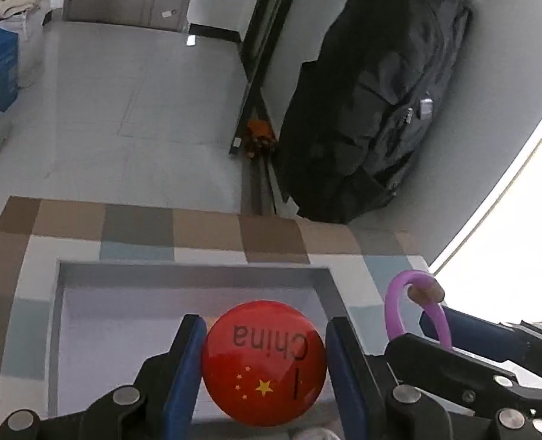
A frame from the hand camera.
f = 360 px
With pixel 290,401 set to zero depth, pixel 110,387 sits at 0.10 m.
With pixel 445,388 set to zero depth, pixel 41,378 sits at 0.07 m.
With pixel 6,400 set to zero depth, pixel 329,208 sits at 0.44 m.
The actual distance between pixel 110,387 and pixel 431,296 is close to 0.20 m.
